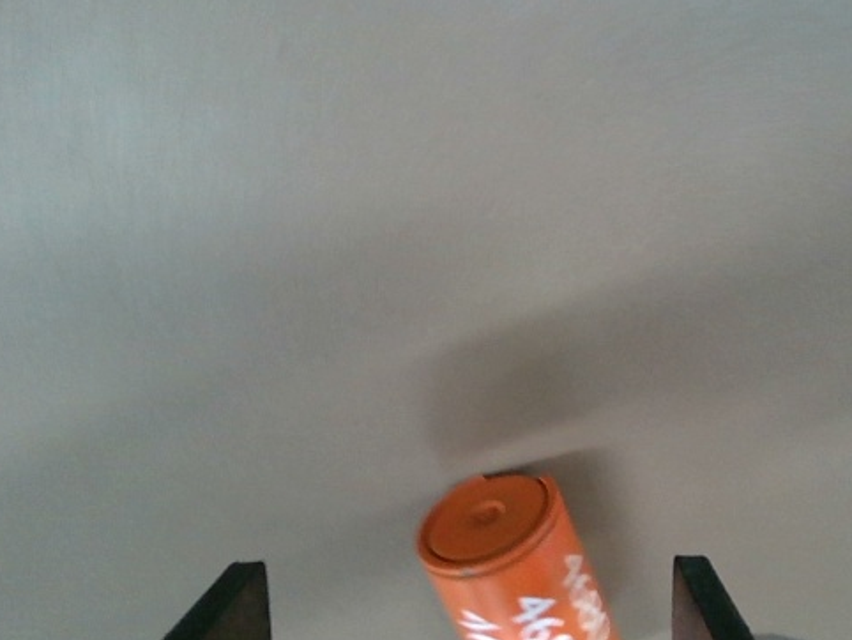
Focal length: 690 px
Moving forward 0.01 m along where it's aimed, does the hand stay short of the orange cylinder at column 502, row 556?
yes
